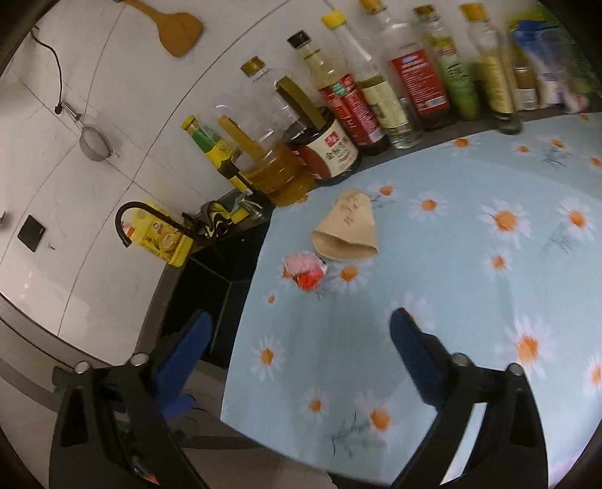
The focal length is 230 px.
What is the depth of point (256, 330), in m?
0.329
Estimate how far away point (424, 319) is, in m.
0.192
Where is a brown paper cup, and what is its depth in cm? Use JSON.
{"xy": [345, 236], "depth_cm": 25.5}
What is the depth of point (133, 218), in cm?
60.8
